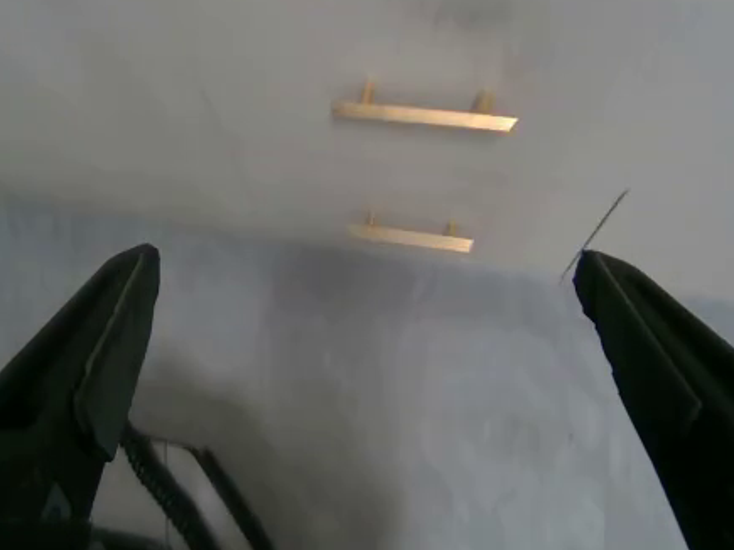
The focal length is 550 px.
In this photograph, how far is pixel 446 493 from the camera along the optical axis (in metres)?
0.690

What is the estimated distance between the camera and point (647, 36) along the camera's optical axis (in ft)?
1.140

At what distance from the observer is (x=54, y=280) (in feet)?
2.787

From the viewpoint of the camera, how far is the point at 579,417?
0.717 metres

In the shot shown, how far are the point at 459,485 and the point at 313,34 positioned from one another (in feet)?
1.801

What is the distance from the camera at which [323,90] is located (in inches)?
17.32

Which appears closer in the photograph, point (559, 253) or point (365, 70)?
point (365, 70)

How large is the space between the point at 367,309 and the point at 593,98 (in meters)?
0.457

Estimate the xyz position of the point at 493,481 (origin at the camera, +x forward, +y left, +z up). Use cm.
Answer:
(69.2, -15.5, -25.5)

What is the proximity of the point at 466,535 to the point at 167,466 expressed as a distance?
0.396 metres

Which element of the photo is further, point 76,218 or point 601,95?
point 76,218

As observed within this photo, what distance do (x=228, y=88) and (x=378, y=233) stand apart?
0.234 m

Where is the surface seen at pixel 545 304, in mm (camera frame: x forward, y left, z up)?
(777, -245, -41)

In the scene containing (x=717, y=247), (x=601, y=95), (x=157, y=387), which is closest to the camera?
(x=601, y=95)

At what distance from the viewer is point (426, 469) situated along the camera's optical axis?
0.704 m

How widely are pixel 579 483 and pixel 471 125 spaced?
0.482 meters

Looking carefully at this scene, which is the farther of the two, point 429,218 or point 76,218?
point 76,218

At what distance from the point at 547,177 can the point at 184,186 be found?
1.308 ft

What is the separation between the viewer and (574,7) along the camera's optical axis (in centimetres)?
33.7

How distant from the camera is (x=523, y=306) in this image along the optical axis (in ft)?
2.552

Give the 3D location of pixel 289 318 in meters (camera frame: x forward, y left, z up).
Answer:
(0.797, 0.113, -0.062)

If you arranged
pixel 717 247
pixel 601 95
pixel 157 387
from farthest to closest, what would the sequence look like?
pixel 157 387
pixel 717 247
pixel 601 95

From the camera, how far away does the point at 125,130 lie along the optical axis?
550 mm
